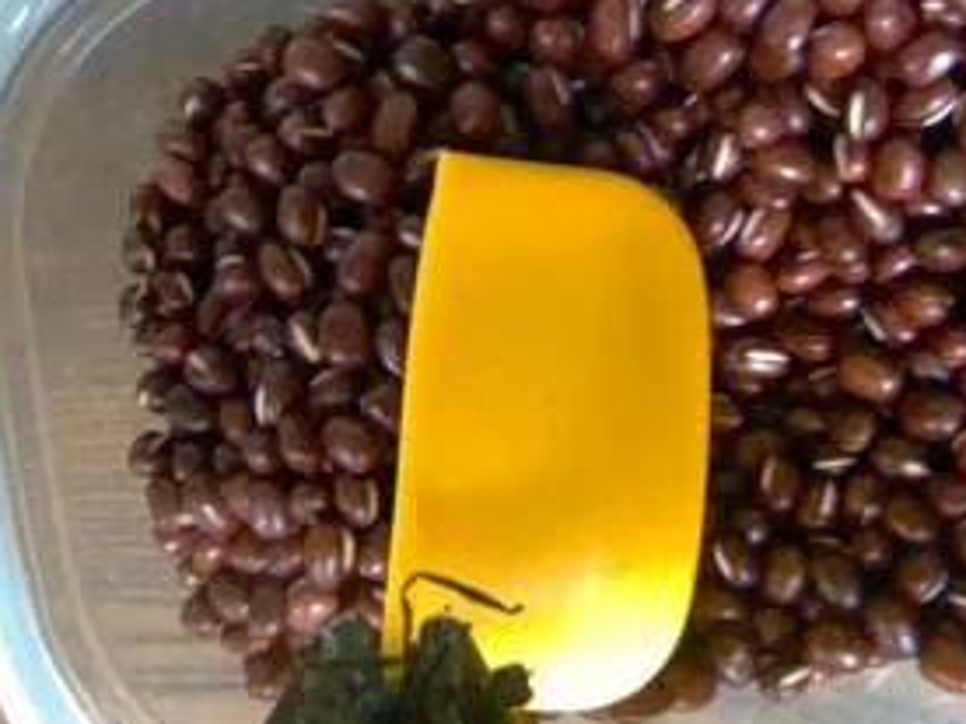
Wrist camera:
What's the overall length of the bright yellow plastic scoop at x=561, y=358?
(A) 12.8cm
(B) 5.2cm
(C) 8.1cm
B
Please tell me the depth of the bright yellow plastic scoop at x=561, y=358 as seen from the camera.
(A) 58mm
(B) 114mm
B
